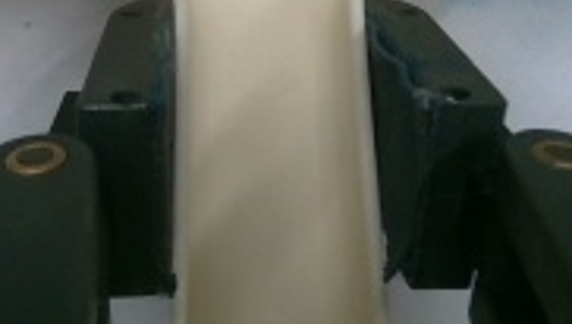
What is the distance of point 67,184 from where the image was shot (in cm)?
5.6

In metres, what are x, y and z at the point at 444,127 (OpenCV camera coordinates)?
(0.015, -0.003, 0.068)

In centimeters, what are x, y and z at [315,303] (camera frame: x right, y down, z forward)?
(0.4, 1.9, 9.5)

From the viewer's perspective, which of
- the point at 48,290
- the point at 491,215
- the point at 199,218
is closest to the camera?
the point at 48,290

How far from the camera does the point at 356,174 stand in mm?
88

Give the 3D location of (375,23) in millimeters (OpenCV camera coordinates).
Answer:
(11, -17, 86)

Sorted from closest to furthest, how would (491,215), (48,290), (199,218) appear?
(48,290)
(491,215)
(199,218)

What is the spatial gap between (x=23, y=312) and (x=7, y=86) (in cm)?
7.4

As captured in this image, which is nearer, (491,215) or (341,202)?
(491,215)

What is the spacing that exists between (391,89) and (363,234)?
0.020m

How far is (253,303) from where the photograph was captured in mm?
94

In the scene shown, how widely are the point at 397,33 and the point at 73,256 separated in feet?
0.160

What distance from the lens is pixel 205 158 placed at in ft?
0.310

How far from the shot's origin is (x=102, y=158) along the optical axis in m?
0.066

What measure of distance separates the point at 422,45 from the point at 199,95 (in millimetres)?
33

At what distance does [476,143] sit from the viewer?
0.226ft

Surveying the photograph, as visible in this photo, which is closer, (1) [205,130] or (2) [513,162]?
(2) [513,162]

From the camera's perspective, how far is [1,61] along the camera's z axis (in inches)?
4.31

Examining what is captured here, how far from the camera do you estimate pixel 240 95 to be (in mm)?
96

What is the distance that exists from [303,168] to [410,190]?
2.4 cm

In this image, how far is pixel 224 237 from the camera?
9.4 cm

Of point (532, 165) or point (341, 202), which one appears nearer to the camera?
point (532, 165)
